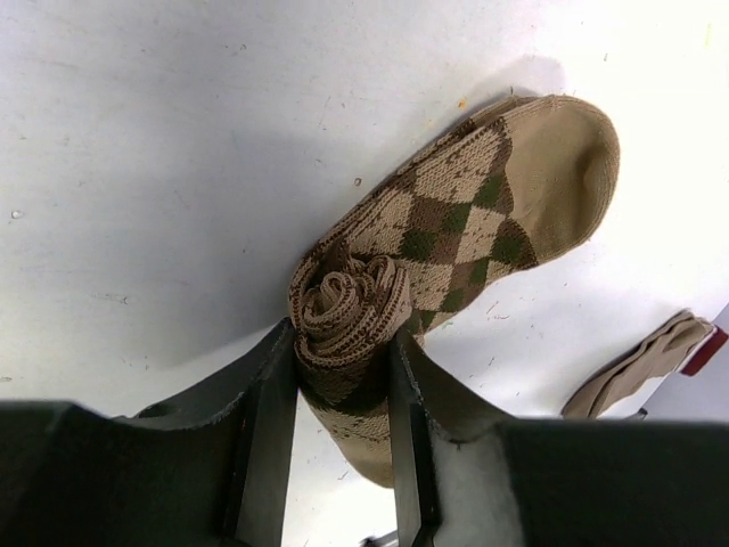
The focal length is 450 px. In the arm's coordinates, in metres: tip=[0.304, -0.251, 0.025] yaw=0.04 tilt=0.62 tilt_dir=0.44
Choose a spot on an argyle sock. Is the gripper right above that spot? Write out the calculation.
Argyle sock: at (509, 190)
Where the gripper would land: (345, 329)
Error right in the image ≈ 0.069 m
Error up in the image ≈ 0.033 m
Image right, in the arm's axes = (cos(yaw), sin(yaw)) = (cos(0.04), sin(0.04)) = (0.999, 0.040)
Image up, in the arm's axes = (-sin(yaw), cos(yaw)) = (-0.040, 0.999)
Move = error right × image right + error up × image up = 0.069 × (0.999, 0.040) + 0.033 × (-0.040, 0.999) = (0.068, 0.036) m
New position = tip + move = (0.304, -0.251) + (0.068, 0.036) = (0.372, -0.215) m
Distance to move = √(0.068² + 0.036²) = 0.077 m
Lined up (within 0.02 m)? 0.077 ≥ 0.02, so no
